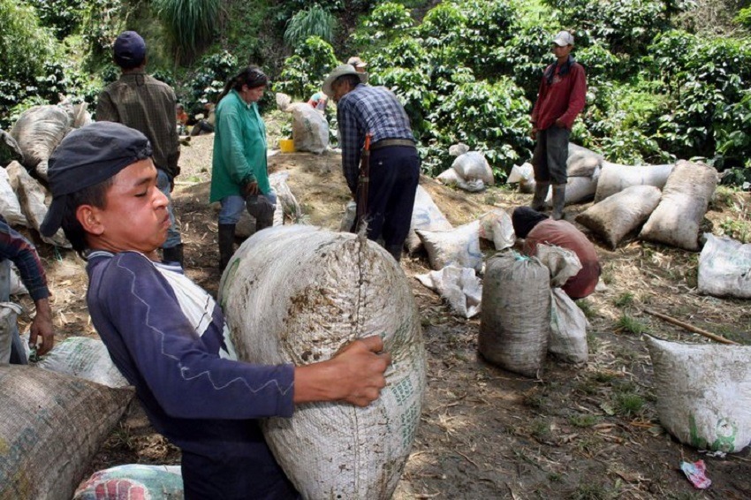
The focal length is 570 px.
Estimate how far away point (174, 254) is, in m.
4.266
